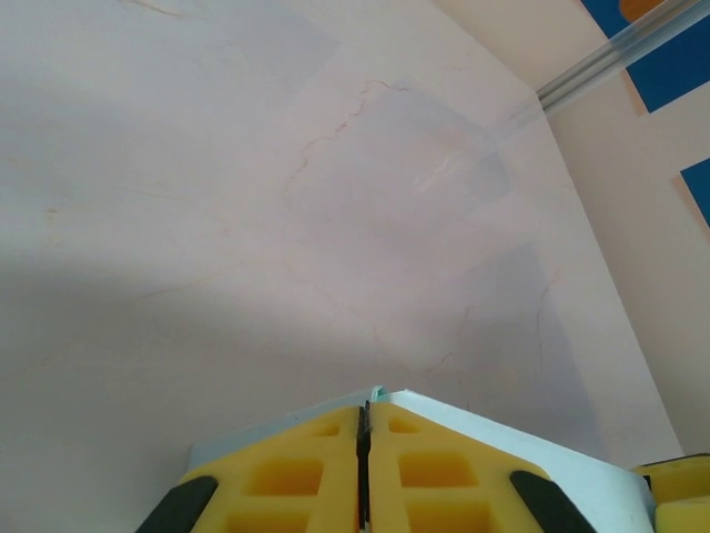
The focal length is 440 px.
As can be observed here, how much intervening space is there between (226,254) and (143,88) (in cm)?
9.2

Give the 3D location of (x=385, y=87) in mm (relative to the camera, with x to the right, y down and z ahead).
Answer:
(26, -157, 383)

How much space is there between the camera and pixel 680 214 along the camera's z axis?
64.9cm

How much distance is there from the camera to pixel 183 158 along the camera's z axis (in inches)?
8.31

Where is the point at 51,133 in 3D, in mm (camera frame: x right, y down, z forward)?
(-122, -53, 173)

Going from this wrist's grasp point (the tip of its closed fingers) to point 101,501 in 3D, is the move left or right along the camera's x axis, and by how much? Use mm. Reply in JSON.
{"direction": "left", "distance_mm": 83}

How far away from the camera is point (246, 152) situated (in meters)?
0.241

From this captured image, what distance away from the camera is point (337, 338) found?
233 millimetres

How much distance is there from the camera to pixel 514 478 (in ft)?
0.203

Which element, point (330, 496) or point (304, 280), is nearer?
point (330, 496)

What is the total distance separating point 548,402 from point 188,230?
315 mm

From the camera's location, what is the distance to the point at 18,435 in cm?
13.1

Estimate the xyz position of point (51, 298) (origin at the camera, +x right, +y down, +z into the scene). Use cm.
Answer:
(-10.6, 1.1, 15.1)

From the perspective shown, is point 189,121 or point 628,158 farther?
point 628,158

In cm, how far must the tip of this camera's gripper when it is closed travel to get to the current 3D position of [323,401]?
12.2

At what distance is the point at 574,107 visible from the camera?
0.789 m

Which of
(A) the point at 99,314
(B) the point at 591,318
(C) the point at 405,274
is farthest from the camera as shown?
(B) the point at 591,318

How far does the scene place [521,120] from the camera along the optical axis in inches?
24.98

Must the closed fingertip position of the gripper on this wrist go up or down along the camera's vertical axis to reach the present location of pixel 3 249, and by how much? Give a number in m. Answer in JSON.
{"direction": "up", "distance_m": 0.040}

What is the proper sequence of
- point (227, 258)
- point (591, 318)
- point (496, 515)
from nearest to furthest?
point (496, 515), point (227, 258), point (591, 318)

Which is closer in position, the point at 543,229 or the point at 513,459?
the point at 513,459

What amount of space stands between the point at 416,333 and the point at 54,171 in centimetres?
20.7

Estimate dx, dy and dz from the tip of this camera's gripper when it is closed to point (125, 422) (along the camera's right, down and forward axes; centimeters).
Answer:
(-8.2, 2.0, 5.8)

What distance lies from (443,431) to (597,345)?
48.9cm

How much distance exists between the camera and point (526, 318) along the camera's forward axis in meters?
0.394

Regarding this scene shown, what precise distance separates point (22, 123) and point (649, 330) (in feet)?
2.535

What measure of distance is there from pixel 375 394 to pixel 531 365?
0.308 meters
